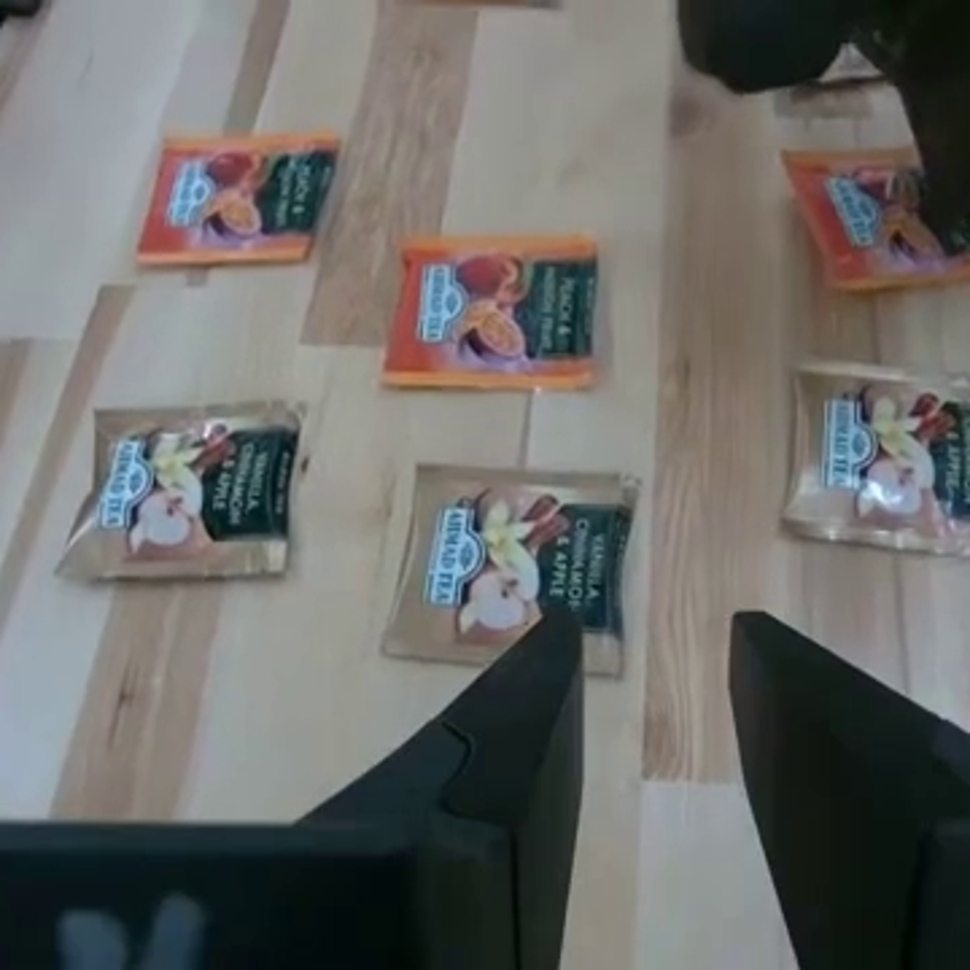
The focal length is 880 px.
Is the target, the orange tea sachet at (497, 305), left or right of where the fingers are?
Left, I think.

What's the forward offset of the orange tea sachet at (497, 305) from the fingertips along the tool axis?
I'd say 22.7 centimetres.

